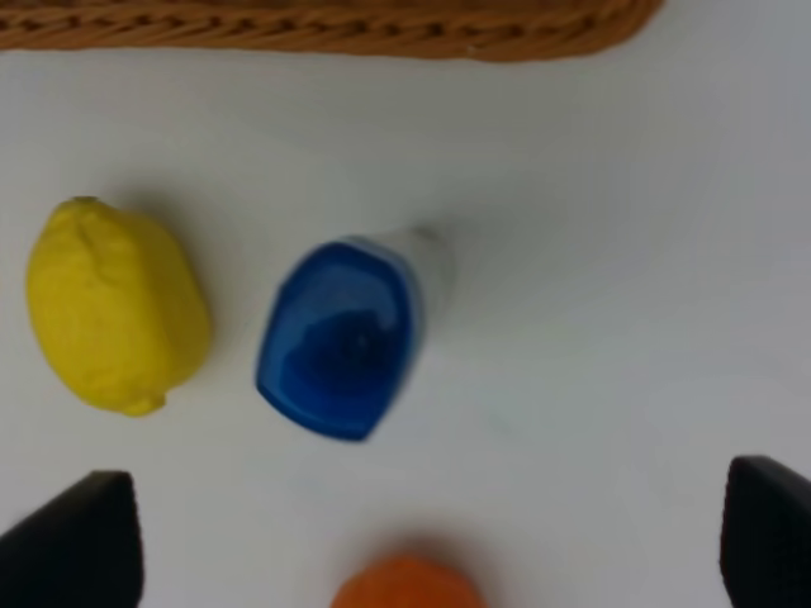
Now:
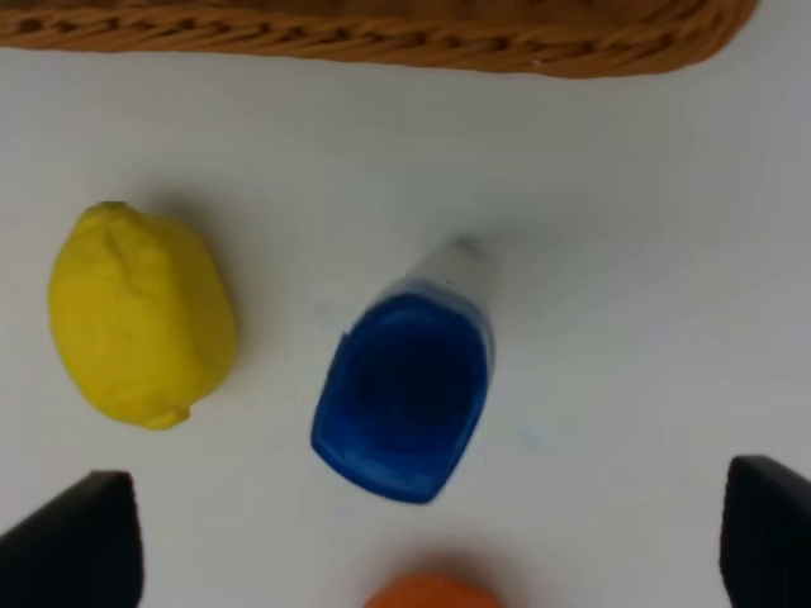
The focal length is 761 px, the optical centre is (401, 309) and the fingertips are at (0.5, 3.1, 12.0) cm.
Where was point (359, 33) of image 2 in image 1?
[303, 23]
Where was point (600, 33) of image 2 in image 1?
[527, 17]
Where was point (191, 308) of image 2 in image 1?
[161, 296]
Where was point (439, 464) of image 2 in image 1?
[372, 401]
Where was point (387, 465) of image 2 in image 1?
[325, 403]
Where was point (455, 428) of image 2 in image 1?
[387, 370]
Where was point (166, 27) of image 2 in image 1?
[123, 23]
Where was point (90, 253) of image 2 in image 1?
[63, 244]
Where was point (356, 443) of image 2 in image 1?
[297, 384]
